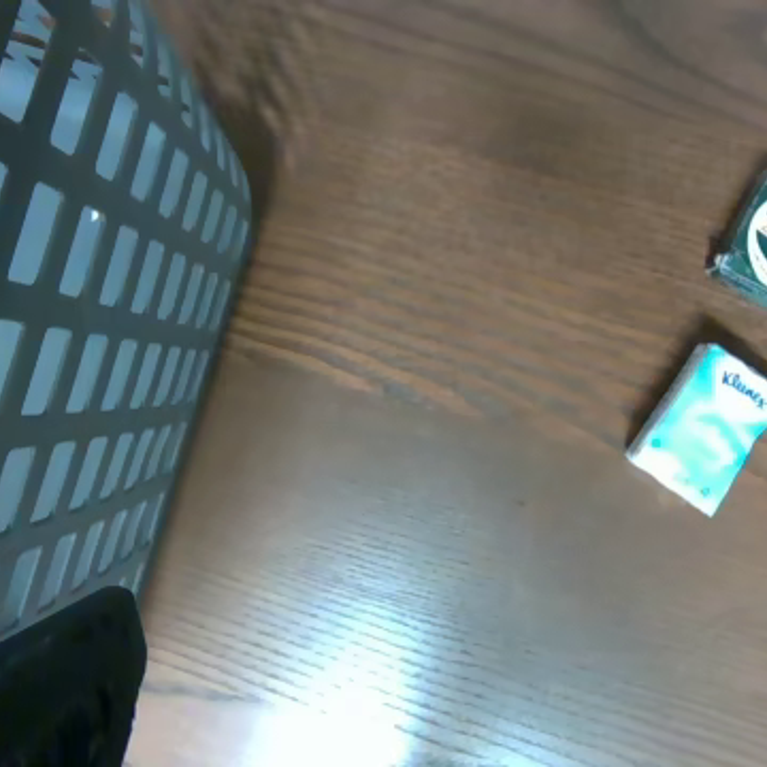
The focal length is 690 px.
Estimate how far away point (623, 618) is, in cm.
37.6
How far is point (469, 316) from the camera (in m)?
0.384
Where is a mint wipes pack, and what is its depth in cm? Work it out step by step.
Position in the image: (723, 403)
Opposite edges: (667, 487), (748, 367)
Apparent size = sqrt((748 - 667)^2 + (487 - 367)^2) = 145 px
Real size ≈ 7.3 cm
Depth = focal length * real size / apparent size = 690 * 7.3 / 145 = 34.7 cm
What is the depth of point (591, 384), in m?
0.381
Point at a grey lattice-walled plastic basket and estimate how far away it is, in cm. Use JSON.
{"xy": [18, 194], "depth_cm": 16.9}
